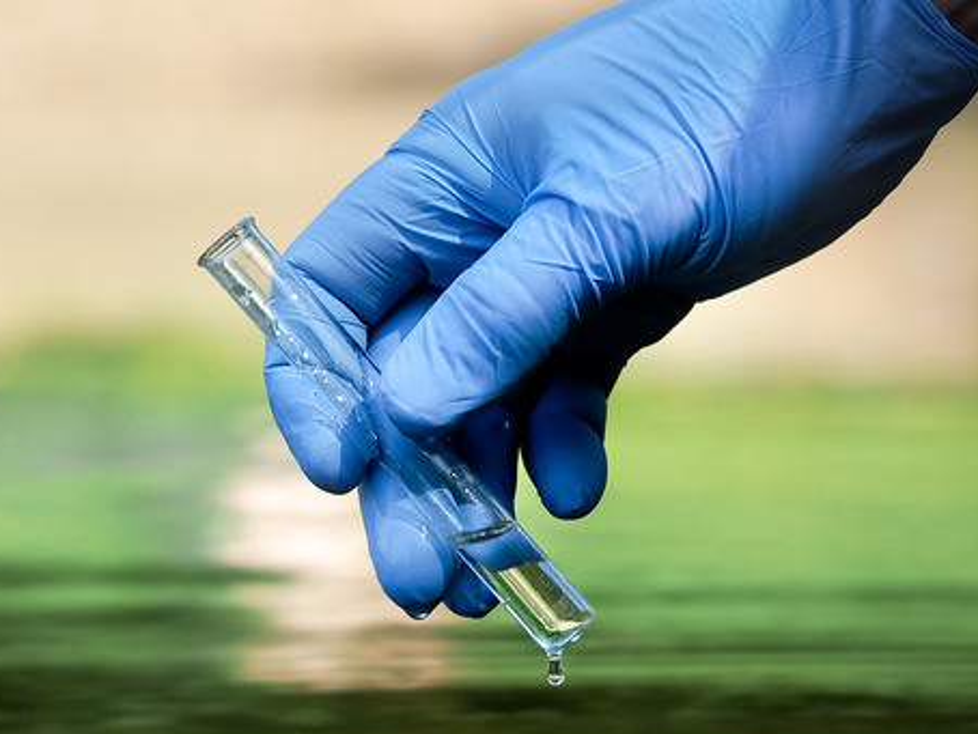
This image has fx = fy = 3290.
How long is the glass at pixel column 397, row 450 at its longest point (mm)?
135
